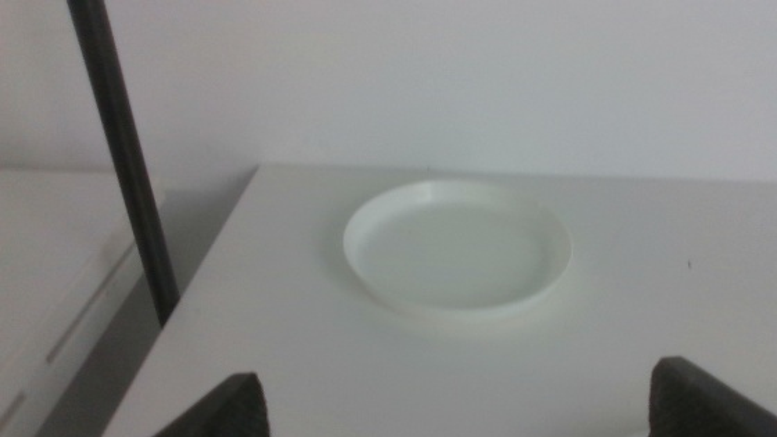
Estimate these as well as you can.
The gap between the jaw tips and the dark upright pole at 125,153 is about 14.2 inches.
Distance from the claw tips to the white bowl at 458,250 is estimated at 16.5 inches.
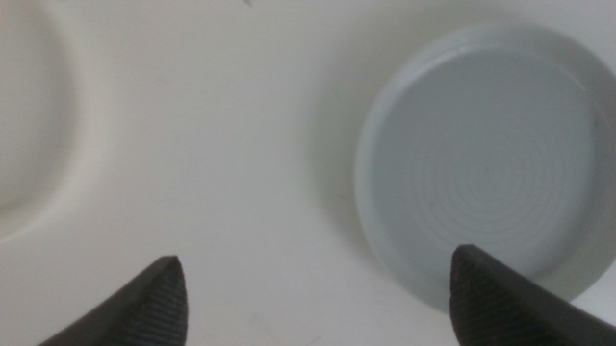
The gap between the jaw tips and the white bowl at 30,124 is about 9.5 inches.
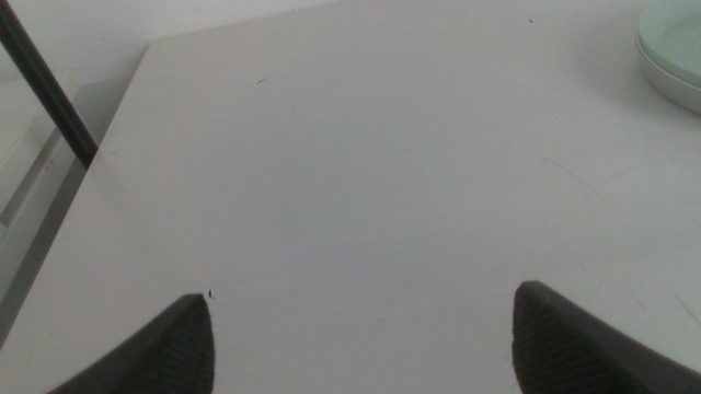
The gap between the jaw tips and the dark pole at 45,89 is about 14.6 inches.
